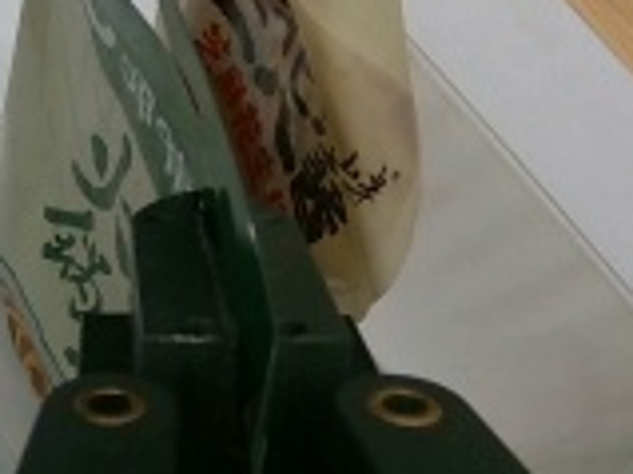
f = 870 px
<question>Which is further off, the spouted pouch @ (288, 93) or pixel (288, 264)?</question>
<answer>the spouted pouch @ (288, 93)</answer>
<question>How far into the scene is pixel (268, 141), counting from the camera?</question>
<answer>4.6 in</answer>
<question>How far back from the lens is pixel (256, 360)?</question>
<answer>3.2 in</answer>
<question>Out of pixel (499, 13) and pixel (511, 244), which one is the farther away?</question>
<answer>pixel (499, 13)</answer>
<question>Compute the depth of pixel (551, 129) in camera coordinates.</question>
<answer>12.8 in</answer>
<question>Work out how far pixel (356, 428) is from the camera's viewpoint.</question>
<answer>2.8 in</answer>
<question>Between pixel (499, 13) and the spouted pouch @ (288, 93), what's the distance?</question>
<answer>9.4 in</answer>
